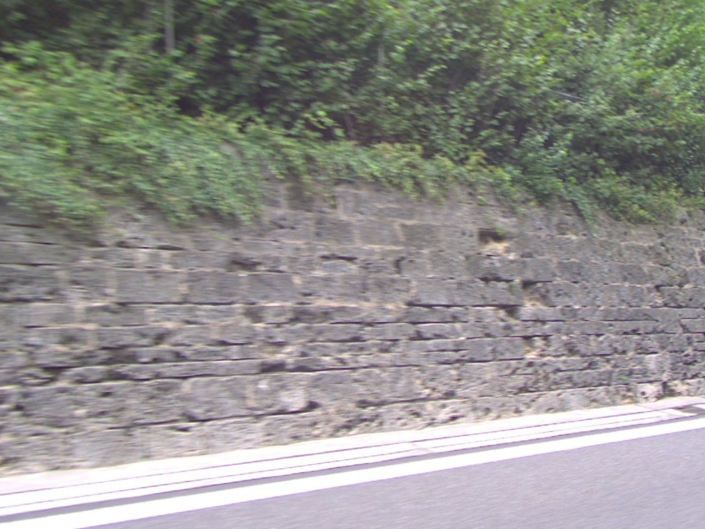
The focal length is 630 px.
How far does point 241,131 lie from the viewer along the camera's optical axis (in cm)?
663

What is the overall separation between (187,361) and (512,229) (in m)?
4.63

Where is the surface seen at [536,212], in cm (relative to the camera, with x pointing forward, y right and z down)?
(857, 247, -66)

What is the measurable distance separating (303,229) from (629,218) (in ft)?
18.5

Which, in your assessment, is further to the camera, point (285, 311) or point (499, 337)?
point (499, 337)

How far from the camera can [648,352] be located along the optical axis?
8990 millimetres

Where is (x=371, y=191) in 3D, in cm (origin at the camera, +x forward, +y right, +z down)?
(725, 22, -80)

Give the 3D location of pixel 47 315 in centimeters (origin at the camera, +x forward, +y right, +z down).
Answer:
(513, -249, 40)

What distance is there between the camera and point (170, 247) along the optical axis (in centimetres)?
585

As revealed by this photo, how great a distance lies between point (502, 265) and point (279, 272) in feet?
10.1

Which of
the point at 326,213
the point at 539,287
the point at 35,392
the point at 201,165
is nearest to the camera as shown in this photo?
the point at 35,392

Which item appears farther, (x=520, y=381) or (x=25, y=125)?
(x=520, y=381)

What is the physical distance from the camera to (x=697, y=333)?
32.0ft

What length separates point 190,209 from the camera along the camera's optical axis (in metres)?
6.02

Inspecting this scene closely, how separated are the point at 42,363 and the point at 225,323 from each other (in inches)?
62.4

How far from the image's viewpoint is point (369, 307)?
6.77 m

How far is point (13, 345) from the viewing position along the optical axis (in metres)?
5.00

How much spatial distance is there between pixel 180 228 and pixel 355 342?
81.3 inches

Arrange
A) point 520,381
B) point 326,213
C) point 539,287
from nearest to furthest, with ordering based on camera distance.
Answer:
point 326,213 < point 520,381 < point 539,287

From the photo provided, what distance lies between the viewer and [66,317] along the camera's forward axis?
5.22m

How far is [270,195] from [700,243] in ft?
25.0

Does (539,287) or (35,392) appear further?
(539,287)

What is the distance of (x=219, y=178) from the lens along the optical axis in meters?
6.19
